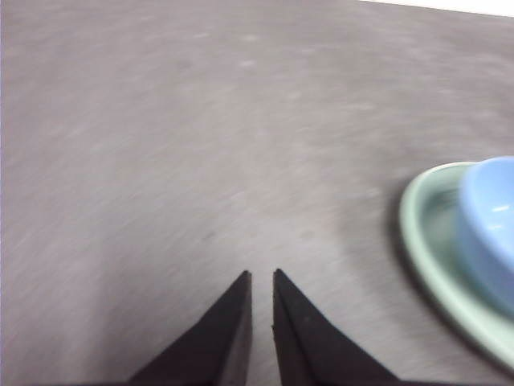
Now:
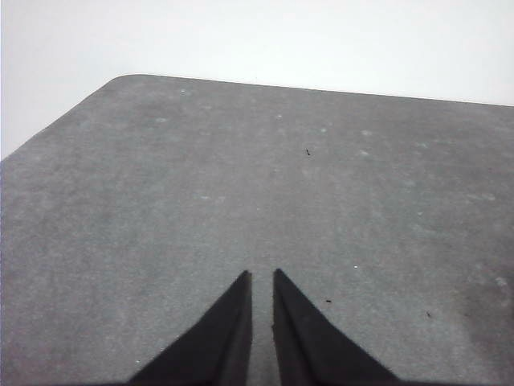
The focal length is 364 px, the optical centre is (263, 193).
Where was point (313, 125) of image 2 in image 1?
[191, 31]
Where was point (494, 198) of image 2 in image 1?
[372, 107]
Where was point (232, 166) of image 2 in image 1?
[91, 87]
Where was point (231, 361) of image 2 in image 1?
on the gripper
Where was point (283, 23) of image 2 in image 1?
out of view
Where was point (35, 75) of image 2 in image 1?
out of view
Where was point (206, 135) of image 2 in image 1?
[54, 48]
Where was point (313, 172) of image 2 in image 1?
[191, 90]
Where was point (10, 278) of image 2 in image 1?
out of view
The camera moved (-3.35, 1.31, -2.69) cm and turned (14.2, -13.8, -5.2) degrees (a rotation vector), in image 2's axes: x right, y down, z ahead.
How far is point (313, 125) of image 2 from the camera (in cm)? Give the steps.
Same point in image 1: (191, 31)
Lens distortion: small
With the camera's turn undone = (191, 31) rotated by (-14.2, 13.8, 5.2) degrees = (292, 130)
Shift in x = 292 - 313 = -21 px
Pixels from centre = 292 - 263 = 29 px
Depth = (focal length · move right - pixels from centre · move ahead) / shift = (364 · (-3.35) - 29 · (-2.69)) / (-21) = (-1219.4 - (-78.01)) / (-21) = -1141.39 / (-21) = 54.4 cm
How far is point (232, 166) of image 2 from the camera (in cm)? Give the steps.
Same point in image 1: (91, 87)
Lens distortion: small
With the camera's turn undone = (91, 87) rotated by (-14.2, 13.8, 5.2) degrees = (199, 175)
Shift in x = 199 - 232 = -33 px
Pixels from centre = 199 - 263 = -64 px
Depth = (focal length · move right - pixels from centre · move ahead) / shift = (364 · (-3.35) - (-64) · (-2.69)) / (-33) = (-1219.4 - 172.16) / (-33) = -1391.56 / (-33) = 42.2 cm
